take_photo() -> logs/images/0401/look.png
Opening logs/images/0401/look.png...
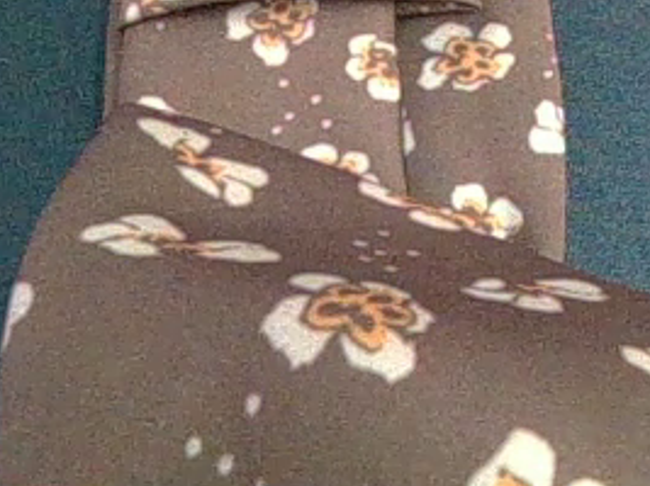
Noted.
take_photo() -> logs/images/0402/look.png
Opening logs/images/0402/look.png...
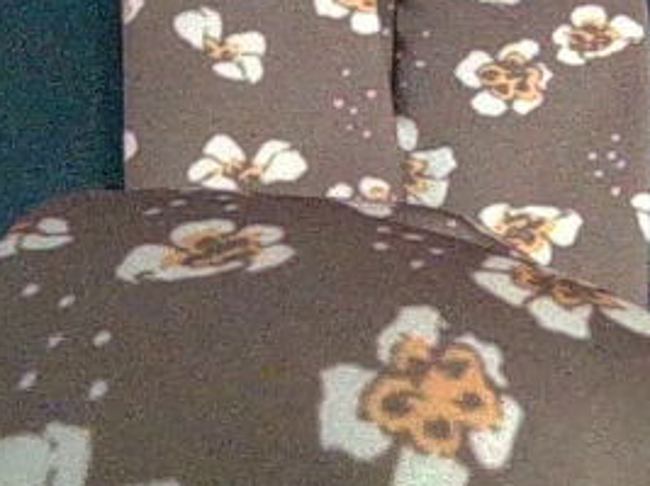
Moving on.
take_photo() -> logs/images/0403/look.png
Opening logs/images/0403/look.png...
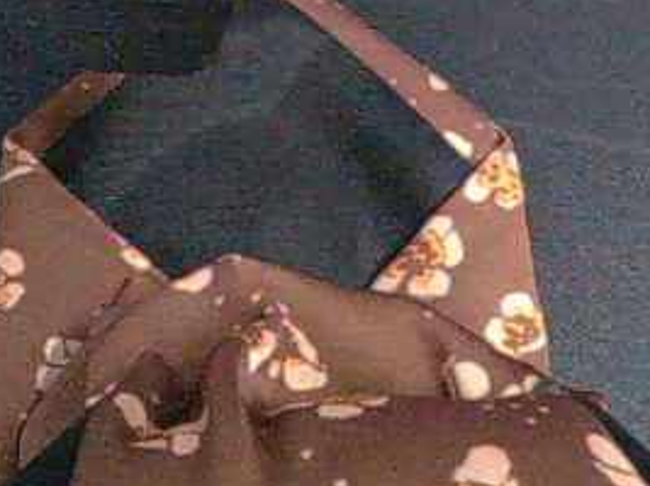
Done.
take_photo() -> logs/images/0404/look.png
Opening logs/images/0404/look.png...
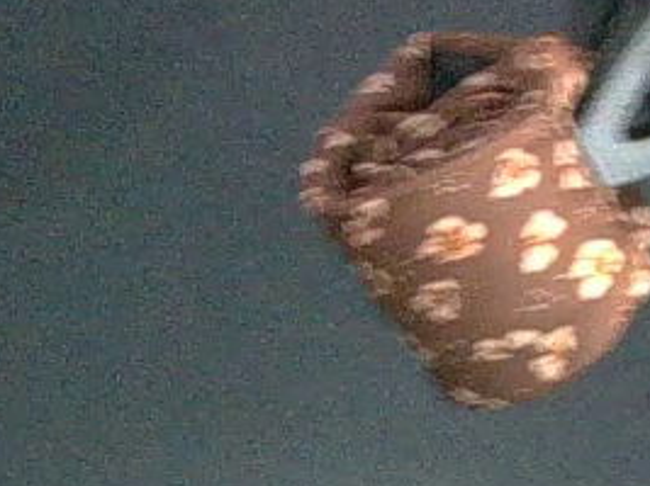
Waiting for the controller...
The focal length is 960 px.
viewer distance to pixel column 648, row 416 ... 49.1cm
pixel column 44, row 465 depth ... 35.5cm
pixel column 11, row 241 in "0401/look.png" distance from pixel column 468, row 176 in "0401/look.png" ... 5.4cm
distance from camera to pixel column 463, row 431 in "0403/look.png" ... 7.8cm
